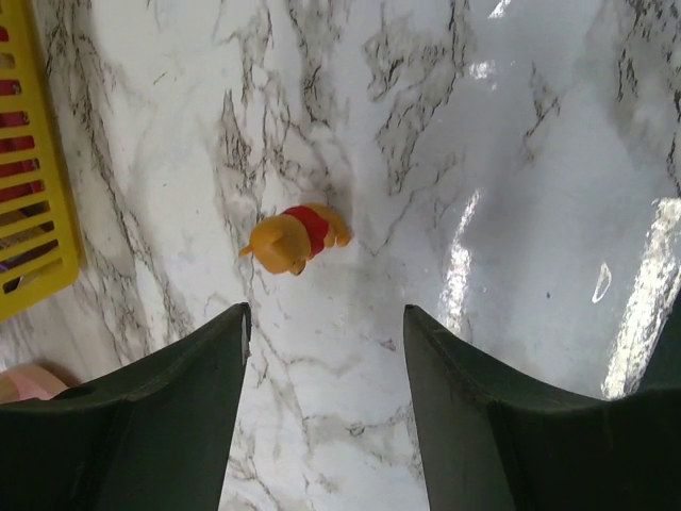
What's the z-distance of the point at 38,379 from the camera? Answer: about 38.2 centimetres
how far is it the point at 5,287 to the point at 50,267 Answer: about 3.1 centimetres
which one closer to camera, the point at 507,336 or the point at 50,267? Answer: the point at 507,336
